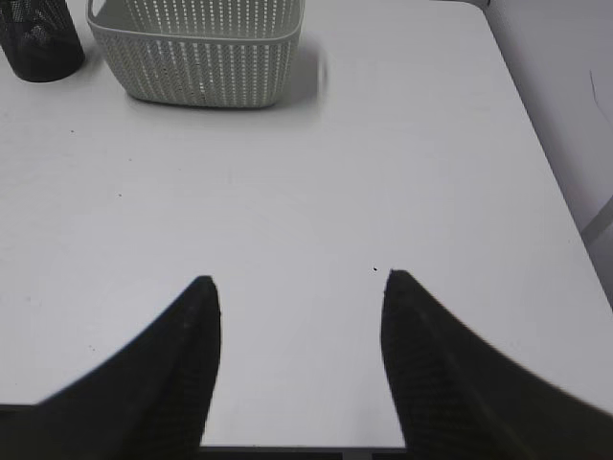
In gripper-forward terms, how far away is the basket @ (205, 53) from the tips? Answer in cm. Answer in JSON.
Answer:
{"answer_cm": 36.2}
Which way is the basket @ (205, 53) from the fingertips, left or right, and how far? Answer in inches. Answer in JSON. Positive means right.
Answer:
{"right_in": -3.3}
